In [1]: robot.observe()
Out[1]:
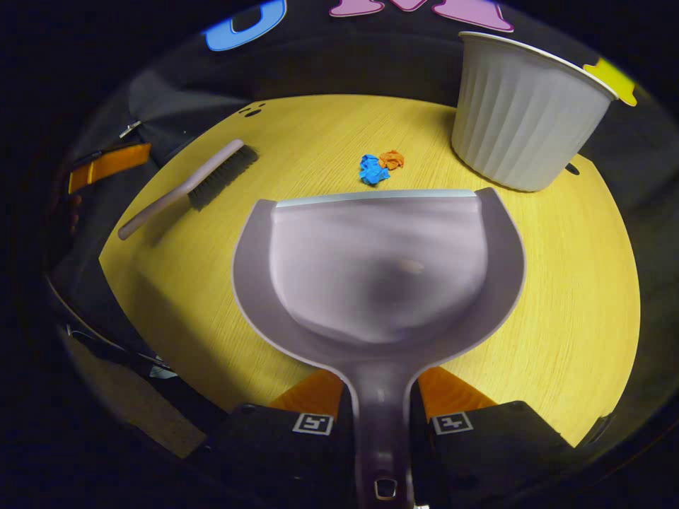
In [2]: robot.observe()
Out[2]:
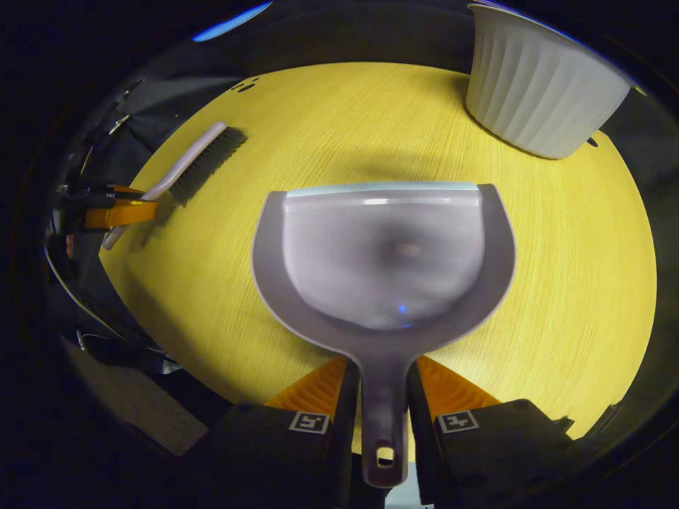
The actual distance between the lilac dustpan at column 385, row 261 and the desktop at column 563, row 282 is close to 17.7 cm.
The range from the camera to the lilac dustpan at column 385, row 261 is 16.9 cm.
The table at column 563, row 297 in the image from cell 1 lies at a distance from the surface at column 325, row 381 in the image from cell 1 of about 27.9 cm.
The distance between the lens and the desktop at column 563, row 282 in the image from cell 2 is 13.2 cm.
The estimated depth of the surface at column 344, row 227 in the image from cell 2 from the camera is 18.0 cm.
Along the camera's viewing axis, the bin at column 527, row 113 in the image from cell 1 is 13.2 cm out.
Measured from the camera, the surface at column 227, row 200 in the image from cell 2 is 24.1 cm away.
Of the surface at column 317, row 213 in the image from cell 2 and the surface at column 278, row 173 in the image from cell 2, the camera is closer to the surface at column 317, row 213 in the image from cell 2.
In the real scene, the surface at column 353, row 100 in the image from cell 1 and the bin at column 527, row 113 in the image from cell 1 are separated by 45.3 cm, point to point.
